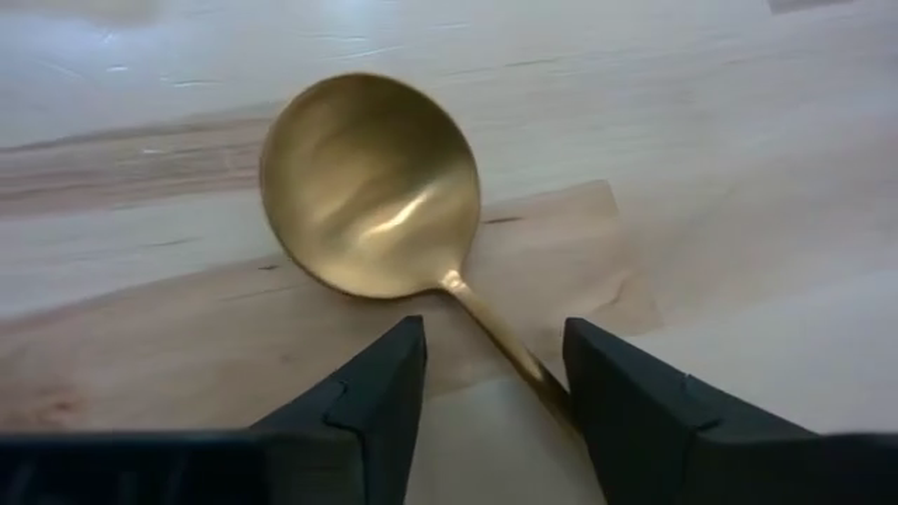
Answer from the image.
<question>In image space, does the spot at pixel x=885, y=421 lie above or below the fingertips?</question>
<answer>The spot at pixel x=885, y=421 appears below the fingertips in the photo.</answer>
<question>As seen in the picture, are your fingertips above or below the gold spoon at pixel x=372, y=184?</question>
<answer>The fingertips appear below the gold spoon at pixel x=372, y=184 in the picture.</answer>
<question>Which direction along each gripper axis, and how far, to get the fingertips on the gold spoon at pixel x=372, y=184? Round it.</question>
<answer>Shift 3 cm left, 4 cm up and 1 cm forward.</answer>
